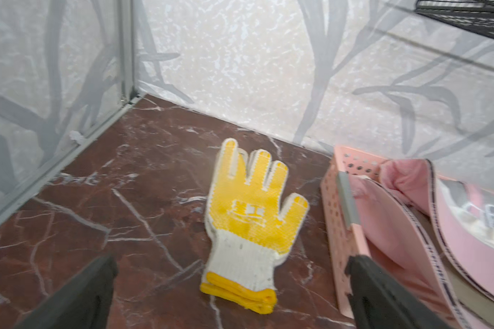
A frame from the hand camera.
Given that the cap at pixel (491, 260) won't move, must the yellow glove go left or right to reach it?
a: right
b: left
a
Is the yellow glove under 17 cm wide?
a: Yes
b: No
a
